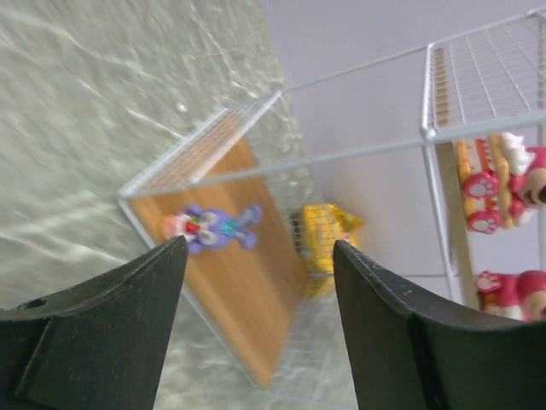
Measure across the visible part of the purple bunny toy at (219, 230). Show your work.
Physical span ~ 3.4 cm
Edge pixels: (219, 210), (219, 248)
Span in the image = 248 - 210 = 38 px
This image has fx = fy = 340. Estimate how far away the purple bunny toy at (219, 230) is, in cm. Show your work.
Depth = focal length * physical span / span in the image = 340 * 3.4 / 38 = 30.4 cm
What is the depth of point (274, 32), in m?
0.550
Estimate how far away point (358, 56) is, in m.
0.521
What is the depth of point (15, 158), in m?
0.219
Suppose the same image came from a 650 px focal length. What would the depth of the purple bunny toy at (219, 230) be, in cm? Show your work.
Depth = focal length * physical span / span in the image = 650 * 3.4 / 38 = 58.2 cm
